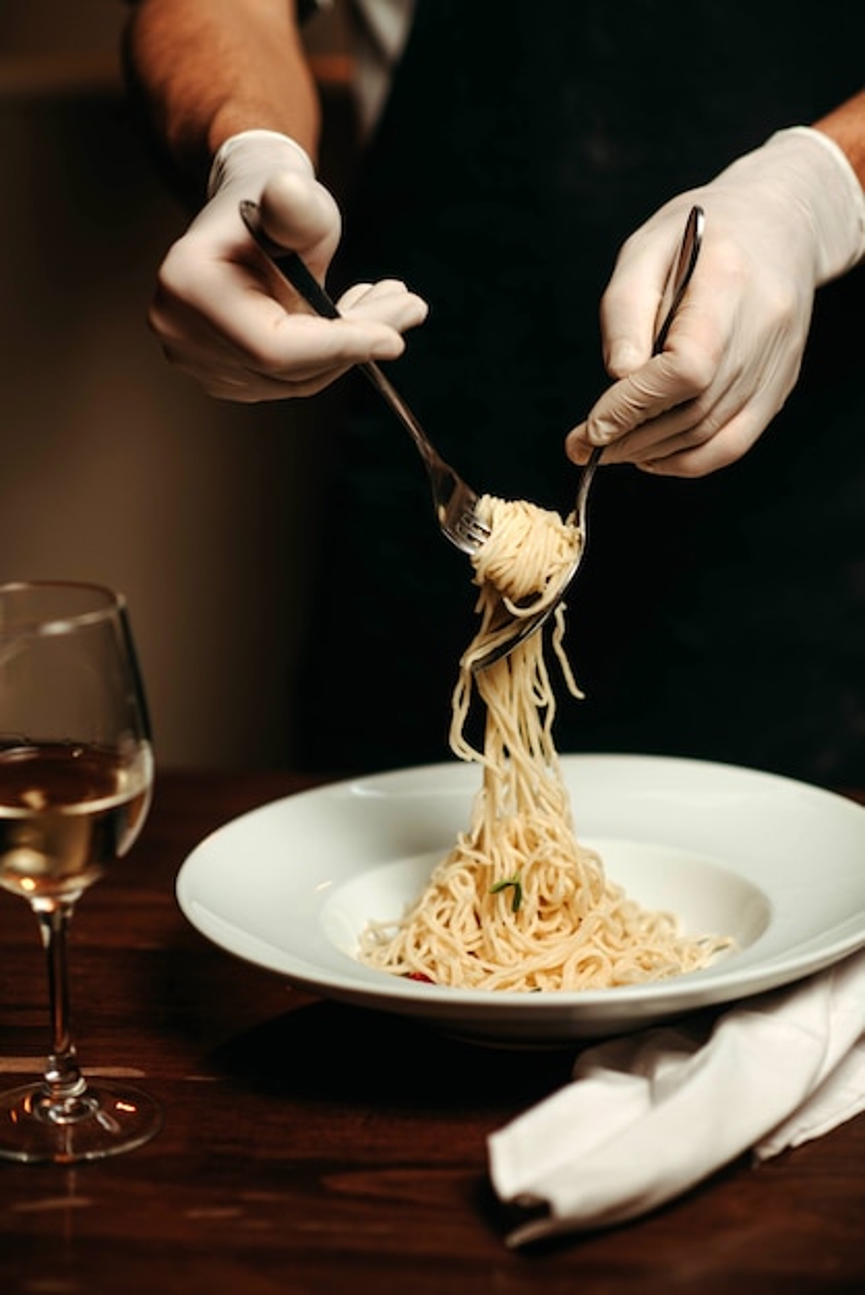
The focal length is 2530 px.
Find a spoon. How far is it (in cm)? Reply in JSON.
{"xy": [597, 452], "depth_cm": 104.2}
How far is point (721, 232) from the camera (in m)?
1.105
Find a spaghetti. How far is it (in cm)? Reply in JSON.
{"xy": [522, 816], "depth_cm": 106.5}
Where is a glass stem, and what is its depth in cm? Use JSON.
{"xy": [58, 1006], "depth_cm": 87.9}
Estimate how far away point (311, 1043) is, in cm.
94.0
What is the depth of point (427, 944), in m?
1.018
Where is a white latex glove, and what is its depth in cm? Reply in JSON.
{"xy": [247, 296], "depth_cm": 99.9}
